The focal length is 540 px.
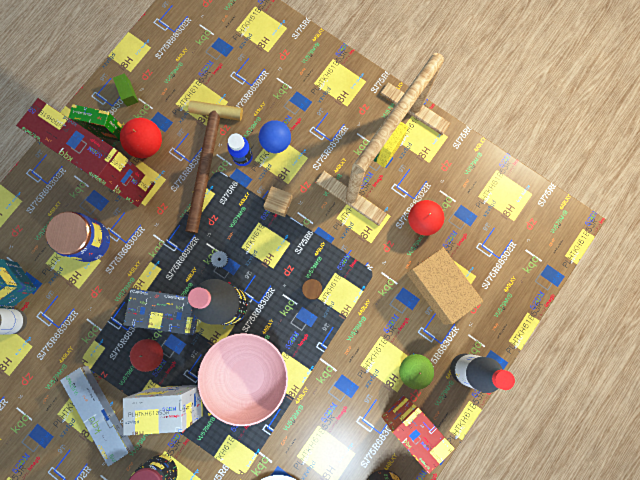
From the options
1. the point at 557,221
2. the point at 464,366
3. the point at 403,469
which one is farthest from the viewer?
the point at 557,221

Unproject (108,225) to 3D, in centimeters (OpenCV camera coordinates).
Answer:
(-43.6, -3.0, 110.9)

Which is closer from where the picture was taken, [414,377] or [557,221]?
[414,377]

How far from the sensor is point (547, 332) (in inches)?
69.34

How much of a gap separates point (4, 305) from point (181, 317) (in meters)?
0.359

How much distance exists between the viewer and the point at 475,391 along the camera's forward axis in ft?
3.471

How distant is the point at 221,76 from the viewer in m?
1.162

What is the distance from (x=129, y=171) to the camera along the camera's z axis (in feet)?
3.254

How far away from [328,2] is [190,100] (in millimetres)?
1041

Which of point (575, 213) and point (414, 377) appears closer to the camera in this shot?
point (414, 377)

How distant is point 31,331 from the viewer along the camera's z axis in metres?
1.074

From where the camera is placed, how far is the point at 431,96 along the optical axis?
6.205ft

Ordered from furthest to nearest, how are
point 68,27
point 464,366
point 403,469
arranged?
1. point 68,27
2. point 403,469
3. point 464,366

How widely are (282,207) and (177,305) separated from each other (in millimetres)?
279

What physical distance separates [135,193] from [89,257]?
0.505 ft

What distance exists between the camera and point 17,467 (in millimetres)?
1033

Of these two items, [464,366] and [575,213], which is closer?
[464,366]

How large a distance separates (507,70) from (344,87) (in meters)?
1.005

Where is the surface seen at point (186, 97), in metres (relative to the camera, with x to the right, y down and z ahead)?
(-0.287, -0.306, 1.154)

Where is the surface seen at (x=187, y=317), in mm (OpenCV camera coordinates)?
(-248, 145, 1007)

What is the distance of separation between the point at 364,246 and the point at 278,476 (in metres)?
0.473

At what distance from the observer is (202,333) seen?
107.4 cm

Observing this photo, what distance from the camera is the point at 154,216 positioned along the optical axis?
1.112 meters
